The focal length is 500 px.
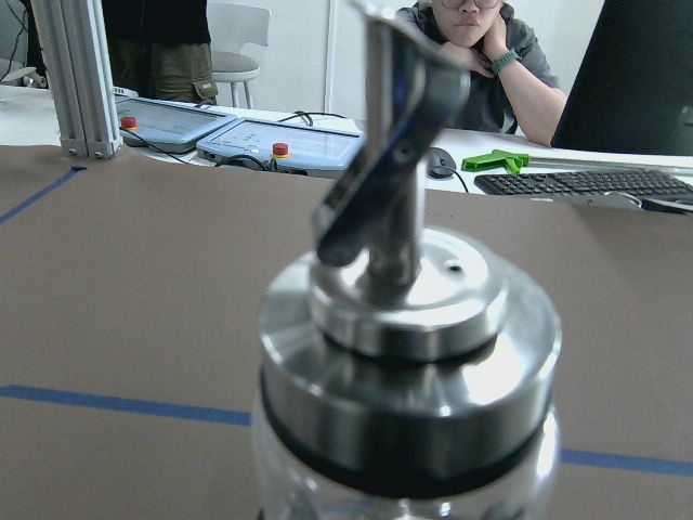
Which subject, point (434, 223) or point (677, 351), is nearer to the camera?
point (677, 351)

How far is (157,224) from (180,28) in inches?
48.64

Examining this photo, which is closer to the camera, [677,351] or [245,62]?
[677,351]

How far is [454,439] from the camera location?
15.5 cm

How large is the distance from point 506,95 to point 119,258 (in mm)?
1104

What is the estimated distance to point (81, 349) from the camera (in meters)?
0.341

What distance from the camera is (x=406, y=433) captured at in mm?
152

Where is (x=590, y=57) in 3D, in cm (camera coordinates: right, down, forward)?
(31.9, -26.3, 65.7)

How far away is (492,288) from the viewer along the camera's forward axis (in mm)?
166

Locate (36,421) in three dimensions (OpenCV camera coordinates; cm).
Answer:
(-17.9, 9.4, 28.7)

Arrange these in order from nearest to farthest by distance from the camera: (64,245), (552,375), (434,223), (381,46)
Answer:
(381,46), (552,375), (64,245), (434,223)

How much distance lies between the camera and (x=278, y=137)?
101.7 cm

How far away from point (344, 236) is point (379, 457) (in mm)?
70

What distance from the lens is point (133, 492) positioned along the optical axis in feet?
0.836

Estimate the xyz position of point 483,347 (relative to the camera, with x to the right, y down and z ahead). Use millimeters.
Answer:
(45, 30, 167)

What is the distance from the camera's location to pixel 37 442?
275 mm

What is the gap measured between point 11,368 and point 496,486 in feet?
0.995

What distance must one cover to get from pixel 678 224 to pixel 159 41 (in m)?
1.448

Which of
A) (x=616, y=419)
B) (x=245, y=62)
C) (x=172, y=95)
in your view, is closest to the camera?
(x=616, y=419)

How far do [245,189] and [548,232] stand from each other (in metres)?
0.355

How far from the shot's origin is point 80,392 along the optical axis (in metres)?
0.308

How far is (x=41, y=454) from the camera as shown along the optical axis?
10.58 inches

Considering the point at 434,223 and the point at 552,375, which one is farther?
the point at 434,223
